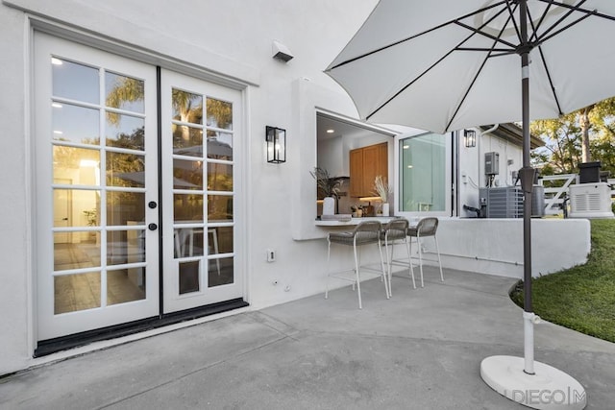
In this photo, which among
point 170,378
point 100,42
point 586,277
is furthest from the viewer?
point 586,277

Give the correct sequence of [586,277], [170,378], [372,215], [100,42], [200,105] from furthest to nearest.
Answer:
[372,215] > [586,277] > [200,105] > [100,42] > [170,378]

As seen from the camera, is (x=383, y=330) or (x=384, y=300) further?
(x=384, y=300)

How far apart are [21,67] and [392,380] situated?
11.3 ft

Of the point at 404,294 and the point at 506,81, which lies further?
the point at 404,294

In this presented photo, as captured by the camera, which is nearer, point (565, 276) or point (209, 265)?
point (209, 265)

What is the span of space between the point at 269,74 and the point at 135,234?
2.35 metres

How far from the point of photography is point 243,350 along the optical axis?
7.69 feet

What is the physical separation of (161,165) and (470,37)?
2.89 meters

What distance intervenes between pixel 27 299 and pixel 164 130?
5.71ft

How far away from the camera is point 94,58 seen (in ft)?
8.28

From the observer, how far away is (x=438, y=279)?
4.70 meters

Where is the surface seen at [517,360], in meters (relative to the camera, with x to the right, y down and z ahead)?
(1.47, 1.09, 2.02)

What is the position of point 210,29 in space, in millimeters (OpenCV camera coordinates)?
(-1021, -1859, 3053)

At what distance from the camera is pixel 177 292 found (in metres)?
2.91

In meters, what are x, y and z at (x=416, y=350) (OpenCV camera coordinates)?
(0.88, 1.18, 2.33)

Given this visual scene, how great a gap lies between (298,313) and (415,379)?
4.99 ft

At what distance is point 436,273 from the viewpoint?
17.1 feet

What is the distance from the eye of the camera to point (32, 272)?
7.10 ft

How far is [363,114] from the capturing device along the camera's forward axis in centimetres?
273

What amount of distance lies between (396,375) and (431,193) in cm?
447

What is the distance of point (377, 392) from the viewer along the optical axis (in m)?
1.80

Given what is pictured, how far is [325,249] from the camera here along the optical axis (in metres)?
4.13
